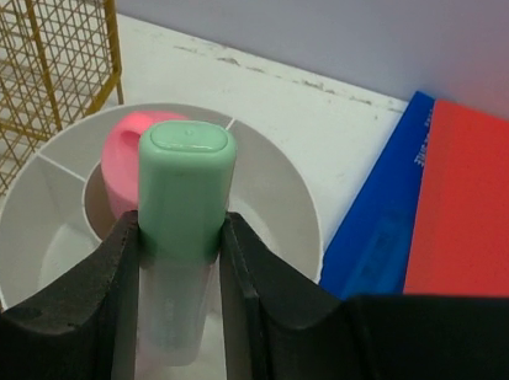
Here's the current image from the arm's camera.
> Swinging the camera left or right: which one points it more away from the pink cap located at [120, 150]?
right
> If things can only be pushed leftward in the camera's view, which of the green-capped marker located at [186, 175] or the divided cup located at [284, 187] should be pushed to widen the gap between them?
the green-capped marker
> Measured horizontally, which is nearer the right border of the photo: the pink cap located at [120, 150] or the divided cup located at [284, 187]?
the divided cup
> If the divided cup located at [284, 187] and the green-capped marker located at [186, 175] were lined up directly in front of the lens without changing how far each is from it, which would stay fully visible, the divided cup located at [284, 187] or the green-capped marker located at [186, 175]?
the green-capped marker
